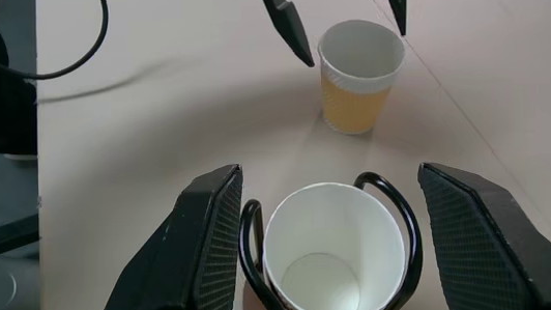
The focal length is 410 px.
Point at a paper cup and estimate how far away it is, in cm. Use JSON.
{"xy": [360, 52], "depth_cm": 36.2}
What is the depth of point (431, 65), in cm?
44.2
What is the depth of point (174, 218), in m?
0.07
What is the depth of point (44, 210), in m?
0.33
